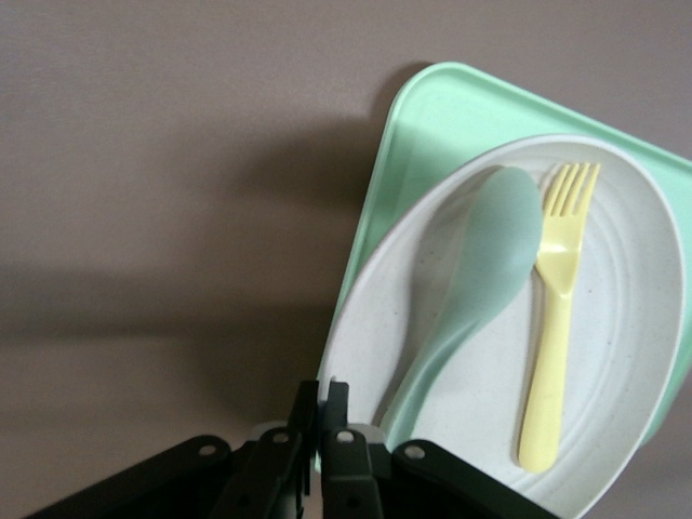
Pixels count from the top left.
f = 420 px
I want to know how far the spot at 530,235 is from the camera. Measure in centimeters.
The spot at 530,235 sits about 15.1 centimeters away.
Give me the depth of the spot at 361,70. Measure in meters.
0.211 meters, roughly.
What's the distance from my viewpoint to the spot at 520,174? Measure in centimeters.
15.9 centimeters from the camera.
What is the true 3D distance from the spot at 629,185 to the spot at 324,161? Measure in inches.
I'd say 5.6 inches.
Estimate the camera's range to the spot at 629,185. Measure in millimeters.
Close to 179 millimeters.
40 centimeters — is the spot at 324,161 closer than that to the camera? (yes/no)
yes
